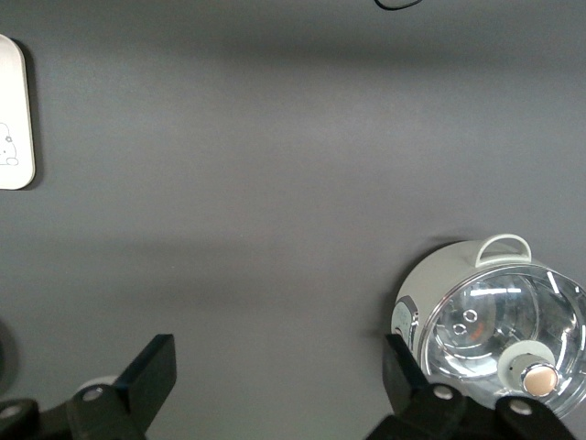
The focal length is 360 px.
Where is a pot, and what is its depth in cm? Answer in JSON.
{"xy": [494, 325], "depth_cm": 47.4}
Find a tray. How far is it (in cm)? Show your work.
Pixel: (14, 115)
Opposite edges: (17, 44), (17, 189)
Size in the image = 189 - 44 = 145 px
Real size ~ 20.8 cm
Depth = focal length * real size / size in the image = 360 * 20.8 / 145 = 51.6 cm
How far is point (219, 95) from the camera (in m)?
0.512
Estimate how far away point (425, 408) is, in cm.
9.9
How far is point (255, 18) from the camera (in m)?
0.493
